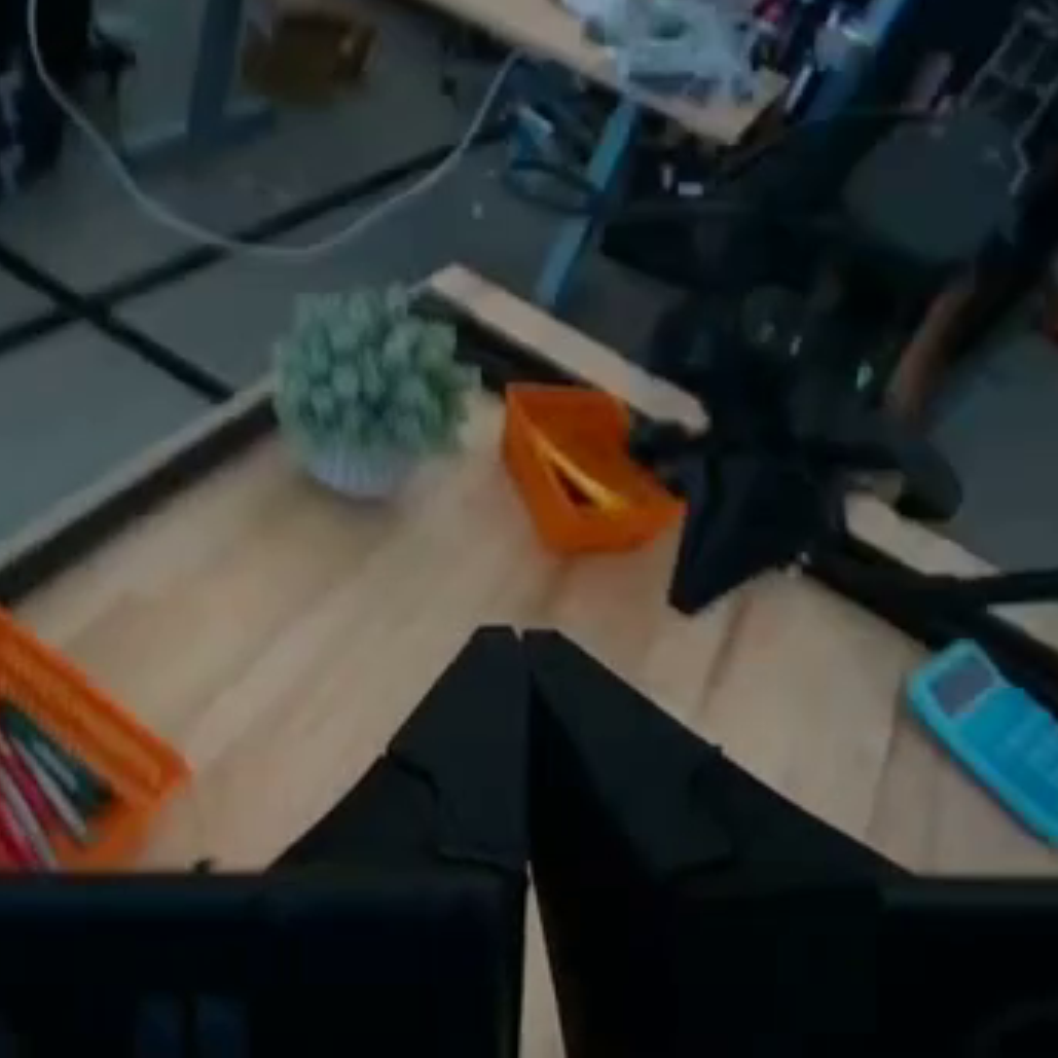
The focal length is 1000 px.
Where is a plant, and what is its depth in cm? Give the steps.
Position in the image: (374, 384)
Edge pixels: (276, 370), (473, 370)
Apparent span = 473 - 276 = 197 px
Actual span: about 14.1 cm
Distance = focal length * actual span / apparent span = 1000 * 14.1 / 197 = 71.6 cm
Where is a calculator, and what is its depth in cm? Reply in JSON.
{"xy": [1025, 754], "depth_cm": 76.0}
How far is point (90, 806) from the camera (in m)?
0.520
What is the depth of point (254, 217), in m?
2.860
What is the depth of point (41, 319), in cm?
219.8
